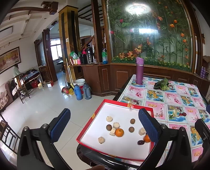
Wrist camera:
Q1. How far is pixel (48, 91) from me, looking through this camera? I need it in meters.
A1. 2.35 m.

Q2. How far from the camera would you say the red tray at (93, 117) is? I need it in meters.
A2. 0.33 m.

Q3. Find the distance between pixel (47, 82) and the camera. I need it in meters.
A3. 3.15 m.

